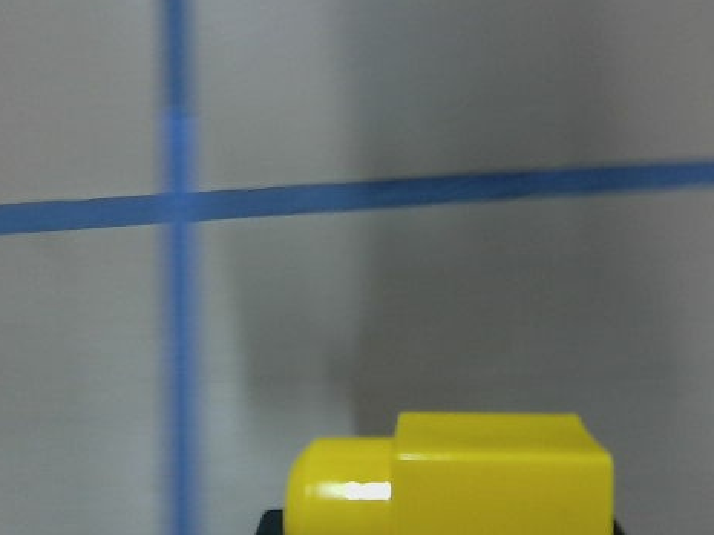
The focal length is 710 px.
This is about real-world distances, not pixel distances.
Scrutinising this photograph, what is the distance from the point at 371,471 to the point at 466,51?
0.541 ft

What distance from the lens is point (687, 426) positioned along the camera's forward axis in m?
0.241

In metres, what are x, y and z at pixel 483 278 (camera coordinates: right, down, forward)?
(0.043, 0.004, 0.242)

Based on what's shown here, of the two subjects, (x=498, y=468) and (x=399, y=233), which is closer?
(x=498, y=468)

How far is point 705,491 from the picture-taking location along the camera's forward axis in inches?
9.46

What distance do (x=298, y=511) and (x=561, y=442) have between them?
51 millimetres

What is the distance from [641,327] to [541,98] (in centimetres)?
8.7

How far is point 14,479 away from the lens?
0.765 ft

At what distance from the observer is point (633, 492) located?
239mm

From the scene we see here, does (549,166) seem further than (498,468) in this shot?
Yes

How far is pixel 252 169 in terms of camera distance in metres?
0.242

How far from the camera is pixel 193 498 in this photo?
0.770 feet

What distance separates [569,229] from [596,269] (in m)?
0.017

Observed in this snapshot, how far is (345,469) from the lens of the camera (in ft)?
0.439

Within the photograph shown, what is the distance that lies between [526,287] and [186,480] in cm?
13.1

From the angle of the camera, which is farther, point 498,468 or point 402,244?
point 402,244

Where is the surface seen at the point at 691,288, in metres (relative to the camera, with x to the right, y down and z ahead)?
(0.117, 0.008, 0.244)

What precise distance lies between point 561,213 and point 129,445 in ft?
0.541

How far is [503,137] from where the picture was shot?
0.246 m

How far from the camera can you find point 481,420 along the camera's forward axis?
5.71 inches

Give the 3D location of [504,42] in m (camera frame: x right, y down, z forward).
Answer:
(0.052, -0.079, 0.248)
